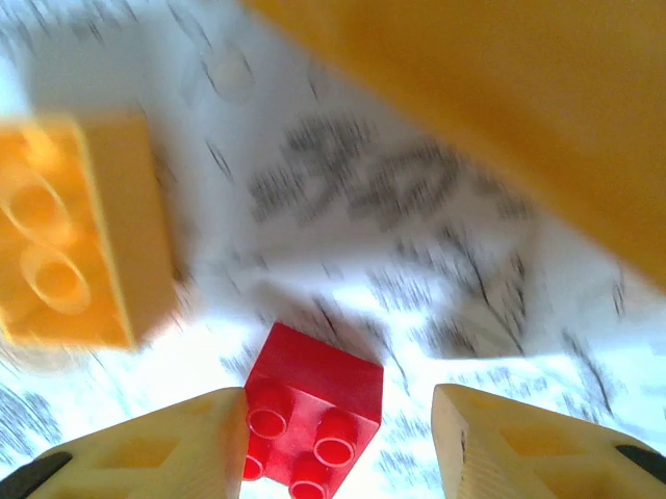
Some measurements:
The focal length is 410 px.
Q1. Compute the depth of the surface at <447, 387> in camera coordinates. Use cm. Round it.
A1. Around 9 cm.

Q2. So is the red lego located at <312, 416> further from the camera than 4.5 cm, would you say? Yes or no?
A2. Yes.

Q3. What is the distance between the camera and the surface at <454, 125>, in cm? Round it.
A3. Around 8 cm.

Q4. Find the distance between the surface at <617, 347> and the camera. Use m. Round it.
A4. Around 0.10 m.

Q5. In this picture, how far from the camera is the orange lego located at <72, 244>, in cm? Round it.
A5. Around 8 cm.

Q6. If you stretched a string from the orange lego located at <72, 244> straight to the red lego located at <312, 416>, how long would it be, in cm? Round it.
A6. Around 6 cm.

